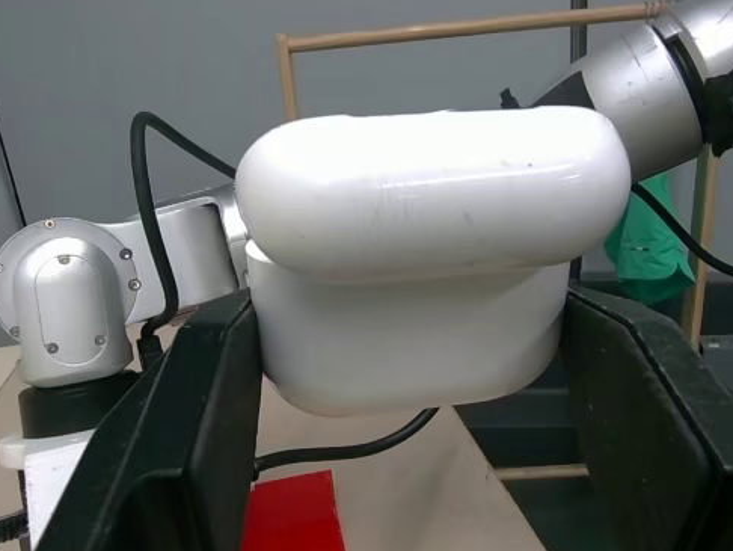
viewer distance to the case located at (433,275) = 81 mm
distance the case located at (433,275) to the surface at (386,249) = 10 mm
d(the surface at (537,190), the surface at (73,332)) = 224 mm
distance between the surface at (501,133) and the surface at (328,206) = 24 mm
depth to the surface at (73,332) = 242 mm
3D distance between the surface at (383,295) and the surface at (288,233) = 20 mm
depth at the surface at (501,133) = 76 mm
